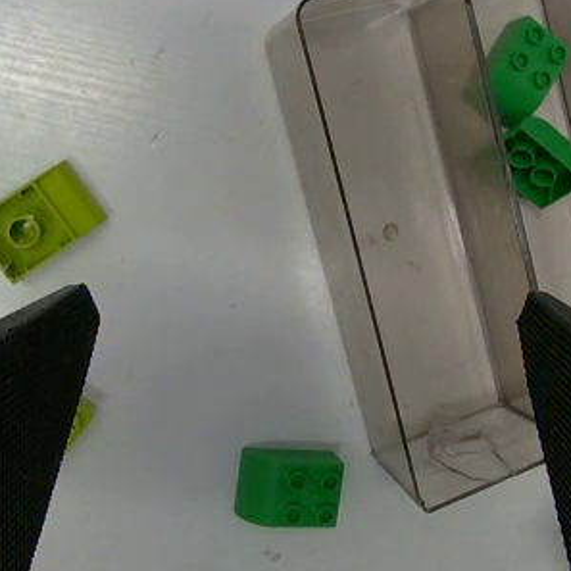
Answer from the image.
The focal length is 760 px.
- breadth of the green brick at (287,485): 35 mm
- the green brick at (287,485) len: 50 mm
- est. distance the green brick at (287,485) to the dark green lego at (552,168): 201 mm
